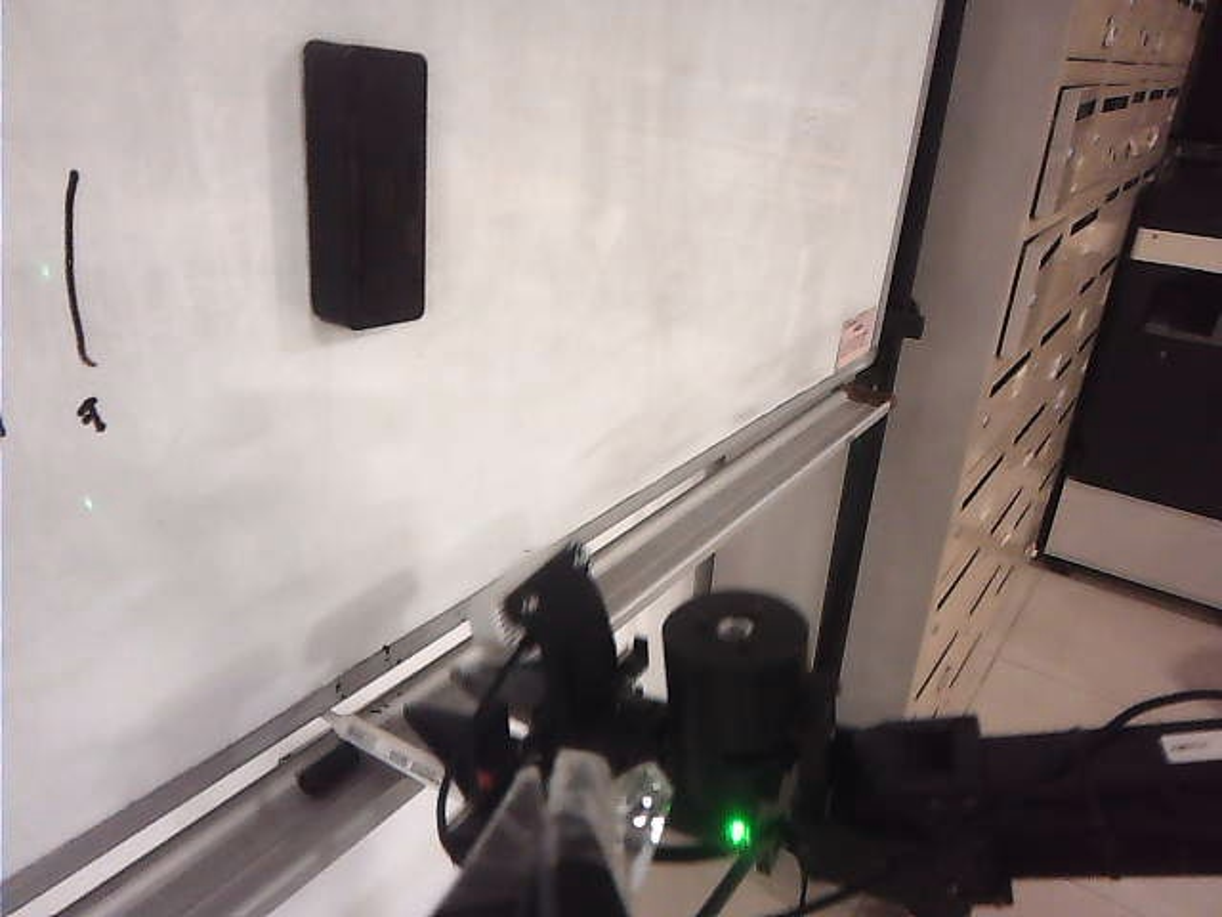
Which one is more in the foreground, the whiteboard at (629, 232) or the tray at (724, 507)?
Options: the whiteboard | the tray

the whiteboard

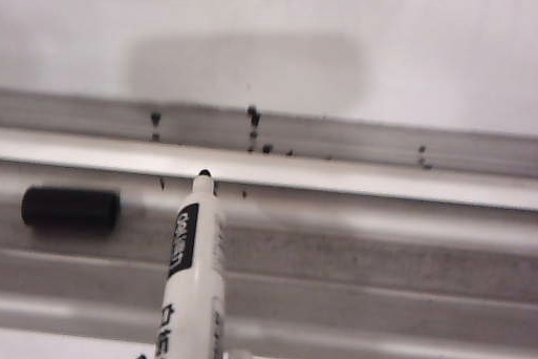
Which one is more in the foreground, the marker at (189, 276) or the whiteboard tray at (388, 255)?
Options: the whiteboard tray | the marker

the marker

